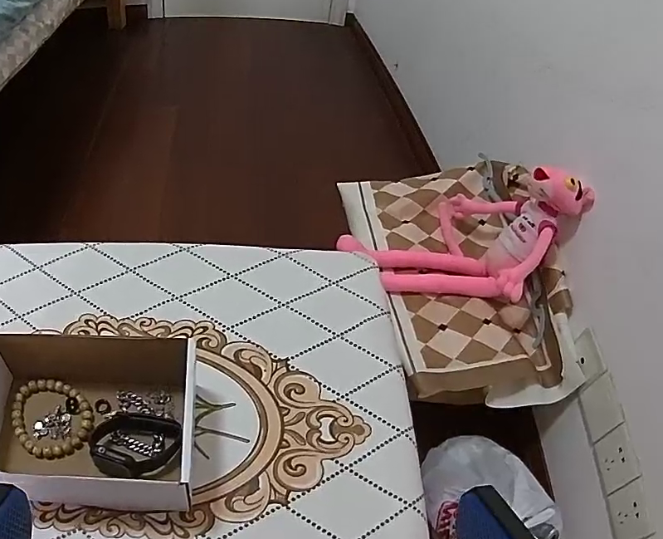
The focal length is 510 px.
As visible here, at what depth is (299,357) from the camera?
0.471 meters

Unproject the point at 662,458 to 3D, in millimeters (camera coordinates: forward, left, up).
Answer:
(570, -476, -233)

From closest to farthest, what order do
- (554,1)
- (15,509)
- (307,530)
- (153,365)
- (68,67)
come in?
(15,509)
(307,530)
(153,365)
(554,1)
(68,67)

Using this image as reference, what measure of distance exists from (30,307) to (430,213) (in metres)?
0.743

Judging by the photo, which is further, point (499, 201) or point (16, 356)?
point (499, 201)

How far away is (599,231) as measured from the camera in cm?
76.1

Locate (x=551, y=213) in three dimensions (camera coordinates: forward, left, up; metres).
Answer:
(0.816, -0.377, 0.104)

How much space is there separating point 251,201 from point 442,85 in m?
0.641

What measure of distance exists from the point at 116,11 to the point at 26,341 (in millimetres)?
2143

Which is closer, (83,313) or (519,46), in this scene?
(83,313)

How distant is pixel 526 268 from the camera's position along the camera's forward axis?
2.529 ft

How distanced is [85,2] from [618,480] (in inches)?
101.66

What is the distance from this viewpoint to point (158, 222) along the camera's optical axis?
1.198 m

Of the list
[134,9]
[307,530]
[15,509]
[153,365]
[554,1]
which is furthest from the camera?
[134,9]

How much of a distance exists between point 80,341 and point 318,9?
2318 mm

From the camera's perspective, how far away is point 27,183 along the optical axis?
4.010ft

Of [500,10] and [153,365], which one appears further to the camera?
[500,10]

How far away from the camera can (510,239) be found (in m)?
0.852

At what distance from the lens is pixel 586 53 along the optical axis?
2.485ft

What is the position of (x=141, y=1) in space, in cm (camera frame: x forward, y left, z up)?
(206.9, 82.4, 130.4)

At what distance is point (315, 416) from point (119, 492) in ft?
0.601

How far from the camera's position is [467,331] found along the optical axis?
829 mm

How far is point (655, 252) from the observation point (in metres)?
0.632
